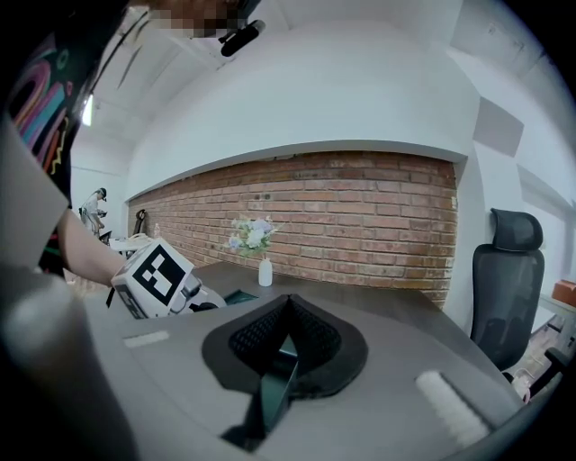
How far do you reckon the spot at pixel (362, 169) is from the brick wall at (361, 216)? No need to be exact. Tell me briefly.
roughly 23 cm
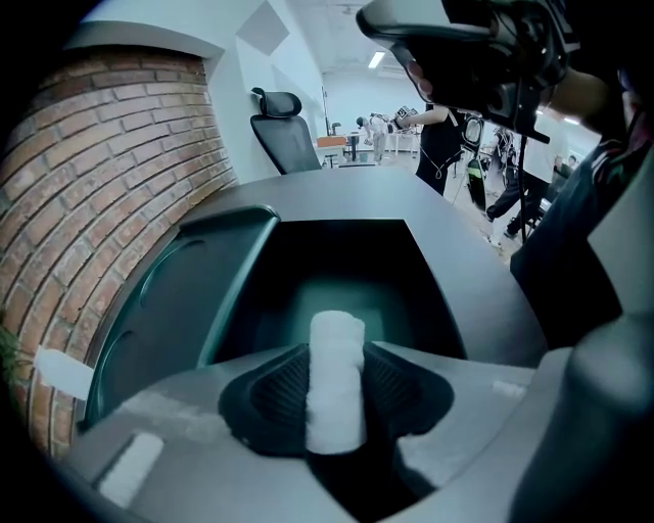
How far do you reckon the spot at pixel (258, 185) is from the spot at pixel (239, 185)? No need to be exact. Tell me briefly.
roughly 15 cm
